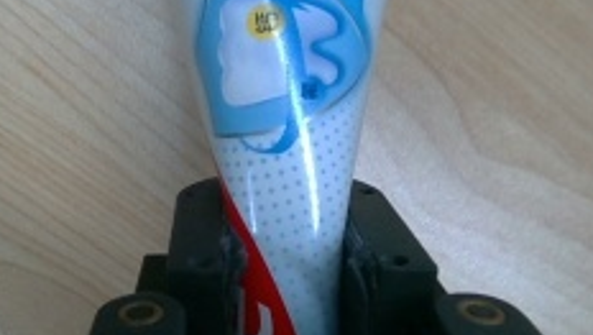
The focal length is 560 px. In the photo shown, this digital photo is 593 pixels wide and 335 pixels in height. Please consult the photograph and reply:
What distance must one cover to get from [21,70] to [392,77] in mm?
114

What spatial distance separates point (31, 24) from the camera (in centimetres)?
16.5

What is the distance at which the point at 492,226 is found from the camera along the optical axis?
17.5 centimetres

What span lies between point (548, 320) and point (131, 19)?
0.510ft

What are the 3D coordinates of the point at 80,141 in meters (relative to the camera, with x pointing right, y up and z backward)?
(-0.065, 0.008, -0.162)

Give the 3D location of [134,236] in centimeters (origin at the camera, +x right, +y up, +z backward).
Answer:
(-4.8, -2.1, -16.0)

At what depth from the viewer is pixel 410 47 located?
0.18 metres

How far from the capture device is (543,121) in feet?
0.60

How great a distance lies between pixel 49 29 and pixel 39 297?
8.2cm

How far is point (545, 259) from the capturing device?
17.6 cm

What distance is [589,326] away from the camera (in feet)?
0.57

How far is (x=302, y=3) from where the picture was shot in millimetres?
80

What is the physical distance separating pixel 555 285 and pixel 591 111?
0.181ft

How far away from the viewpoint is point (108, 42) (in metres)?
0.17

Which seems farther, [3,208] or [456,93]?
[456,93]

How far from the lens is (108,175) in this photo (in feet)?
0.53

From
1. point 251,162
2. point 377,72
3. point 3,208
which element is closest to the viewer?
point 251,162

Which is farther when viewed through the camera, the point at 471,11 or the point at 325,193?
the point at 471,11

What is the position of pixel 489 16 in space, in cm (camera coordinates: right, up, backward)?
(6.0, 4.7, -18.5)

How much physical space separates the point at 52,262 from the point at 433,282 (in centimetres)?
12.0

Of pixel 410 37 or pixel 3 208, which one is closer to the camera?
pixel 3 208

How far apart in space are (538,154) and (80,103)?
141mm

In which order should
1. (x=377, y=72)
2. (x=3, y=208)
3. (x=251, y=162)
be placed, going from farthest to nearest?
1. (x=377, y=72)
2. (x=3, y=208)
3. (x=251, y=162)
